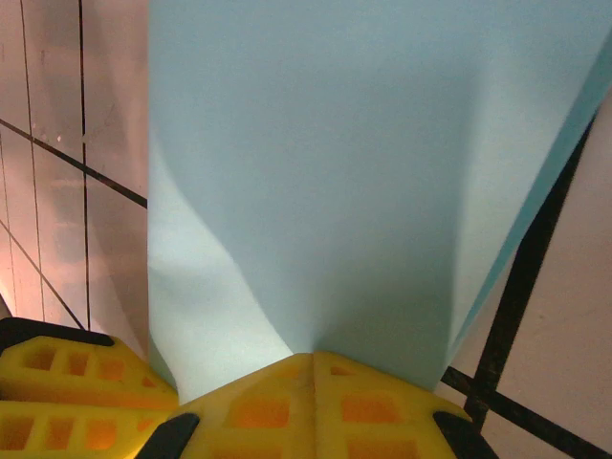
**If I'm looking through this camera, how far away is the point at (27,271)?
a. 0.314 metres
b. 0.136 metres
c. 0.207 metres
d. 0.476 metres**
a

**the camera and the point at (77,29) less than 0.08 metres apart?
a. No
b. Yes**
a

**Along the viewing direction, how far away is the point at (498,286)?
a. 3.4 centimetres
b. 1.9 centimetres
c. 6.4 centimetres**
c

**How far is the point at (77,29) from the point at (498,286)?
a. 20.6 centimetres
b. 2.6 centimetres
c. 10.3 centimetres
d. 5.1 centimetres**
a

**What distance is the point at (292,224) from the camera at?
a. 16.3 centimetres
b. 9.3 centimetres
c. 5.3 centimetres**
b

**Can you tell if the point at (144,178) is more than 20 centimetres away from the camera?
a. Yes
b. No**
b

